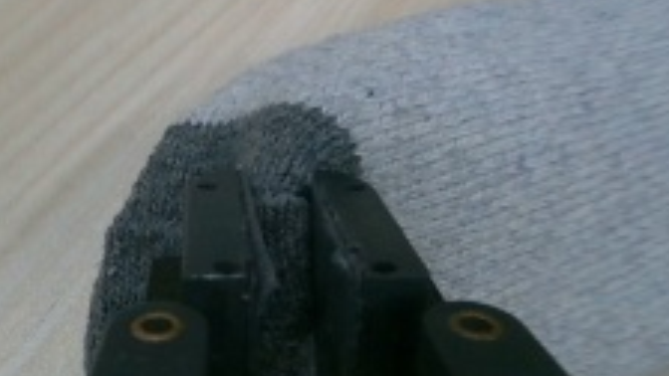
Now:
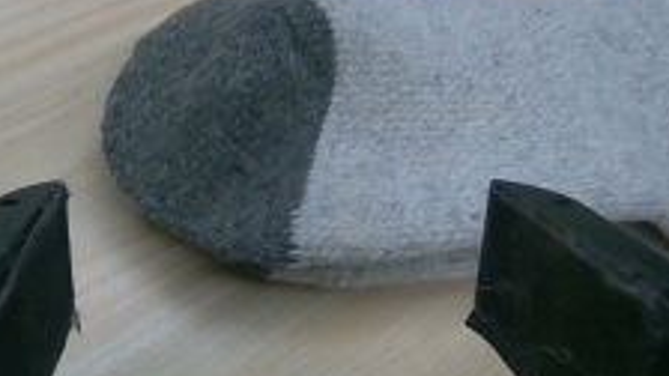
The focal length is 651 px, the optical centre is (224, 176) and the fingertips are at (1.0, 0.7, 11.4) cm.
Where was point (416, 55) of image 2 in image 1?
[487, 138]
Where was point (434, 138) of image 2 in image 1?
[527, 253]
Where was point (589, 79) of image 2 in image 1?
out of view
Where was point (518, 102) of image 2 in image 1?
[624, 165]
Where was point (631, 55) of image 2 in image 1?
out of view
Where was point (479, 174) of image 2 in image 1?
[583, 304]
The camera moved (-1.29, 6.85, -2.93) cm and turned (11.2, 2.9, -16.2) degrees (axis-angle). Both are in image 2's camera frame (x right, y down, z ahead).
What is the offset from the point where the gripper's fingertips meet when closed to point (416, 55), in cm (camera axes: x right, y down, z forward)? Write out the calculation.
In image 1: (487, 138)
Lens distortion: small
With the camera's turn undone = (487, 138) rotated by (-11.2, -2.9, 16.2) degrees = (436, 334)
Parallax in y = 334 - 55 = 279 px
Pixels from centre = 334 - 176 = 158 px
Depth = (focal length × move down - pixels from centre × move ahead) / parallax = (651 × 6.85 - 158 × (-2.93)) / 279 = (4459.35 - (-462.94)) / 279 = 4922.29 / 279 = 17.6 cm
Right of the camera = (x - centre x) × depth / focal length = (416 - 224) × 17.6 / 651 = 5.2 cm
Down from the camera = (y - centre y) × depth / focal length = (55 - 176) × 17.6 / 651 = -3.3 cm
Offset = (right, down, depth) - fingertips = (5.2, -3.3, 17.6) - (1.0, 0.7, 11.4) = (4.2, -4.0, 6.2) cm
Between the fingers? no
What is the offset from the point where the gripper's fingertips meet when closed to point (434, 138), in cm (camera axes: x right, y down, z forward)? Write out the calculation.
In image 1: (527, 253)
Lens distortion: small
With the camera's turn undone = (527, 253) rotated by (-11.2, -2.9, 16.2) degrees = (451, 464)
Parallax in y = 464 - 138 = 326 px
Pixels from centre = 464 - 176 = 288 px
Depth = (focal length × move down - pixels from centre × move ahead) / parallax = (651 × 6.85 - 288 × (-2.93)) / 326 = (4459.35 - (-843.84)) / 326 = 5303.19 / 326 = 16.3 cm
Right of the camera = (x - centre x) × depth / focal length = (434 - 224) × 16.3 / 651 = 5.3 cm
Down from the camera = (y - centre y) × depth / focal length = (138 - 176) × 16.3 / 651 = -1.0 cm
Offset = (right, down, depth) - fingertips = (5.3, -1.0, 16.3) - (1.0, 0.7, 11.4) = (4.3, -1.7, 4.9) cm
Between the fingers? no
